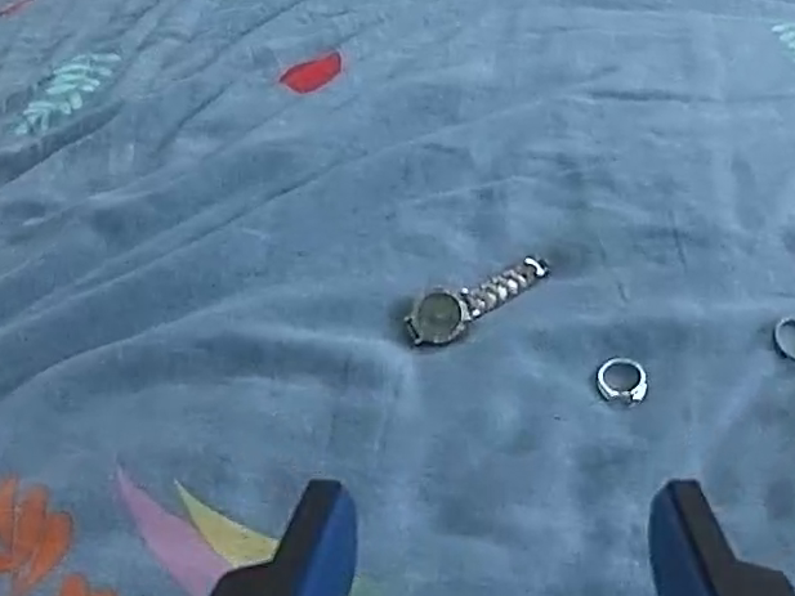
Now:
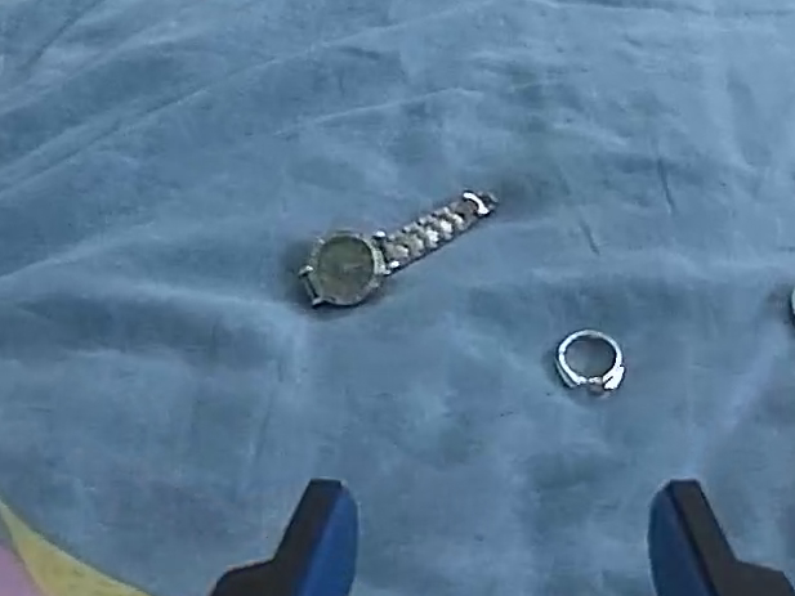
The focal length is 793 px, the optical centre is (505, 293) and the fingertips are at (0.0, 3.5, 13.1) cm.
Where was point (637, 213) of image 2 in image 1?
[657, 270]
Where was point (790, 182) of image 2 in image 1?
[779, 242]
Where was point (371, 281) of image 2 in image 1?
[459, 325]
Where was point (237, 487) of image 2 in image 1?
[368, 470]
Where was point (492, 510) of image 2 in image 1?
[552, 484]
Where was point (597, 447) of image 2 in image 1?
[626, 440]
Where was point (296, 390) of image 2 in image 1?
[408, 403]
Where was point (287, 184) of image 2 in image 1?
[390, 253]
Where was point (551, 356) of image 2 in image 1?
[593, 377]
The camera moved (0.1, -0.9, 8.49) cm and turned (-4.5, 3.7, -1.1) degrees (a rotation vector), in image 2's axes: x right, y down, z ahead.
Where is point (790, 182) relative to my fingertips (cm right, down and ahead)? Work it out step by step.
In image 1: (779, 242)
Lens distortion: large, but it mostly cancels out here
Without the rotation = (779, 242) rotated by (4.5, -3.7, 1.1) degrees = (726, 185)
Shift in x = 726 − 790 = -64 px
Pixels from centre = 726 − 505 = 221 px
Depth = (focal length × move right − pixels from centre × move ahead) / shift = (793 × 0.1 − 221 × 8.49) / (-64) = (79.3 − 1876.29) / (-64) = -1796.99 / (-64) = 28.1 cm
Right of the camera ≈ 10.7 cm
Down from the camera ≈ -4.2 cm
From the fingertips = (right, down, depth) − fingertips = (10.7, -4.2, 28.1) − (0.0, 3.5, 13.1) = (10.7, -7.7, 15.0) cm
Between the fingers? no
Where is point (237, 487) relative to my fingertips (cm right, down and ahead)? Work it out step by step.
In image 1: (368, 470)
Lens distortion: large, but it mostly cancels out here
Without the rotation = (368, 470) rotated by (4.5, -3.7, 1.1) degrees = (314, 404)
Shift in y = 404 − 487 = -83 px
Pixels from centre = 404 − 293 = 111 px
Depth = (focal length × move down − pixels from centre × move ahead) / shift = (793 × (-0.9) − 111 × 8.49) / (-83) = (-713.7 − 942.39) / (-83) = -1656.09 / (-83) = 20.0 cm
Right of the camera ≈ -7.2 cm
Down from the camera ≈ 5.2 cm
From the fingertips = (right, down, depth) − fingertips = (-7.2, 5.2, 20.0) − (0.0, 3.5, 13.1) = (-7.2, 1.7, 6.9) cm
Between the fingers? no
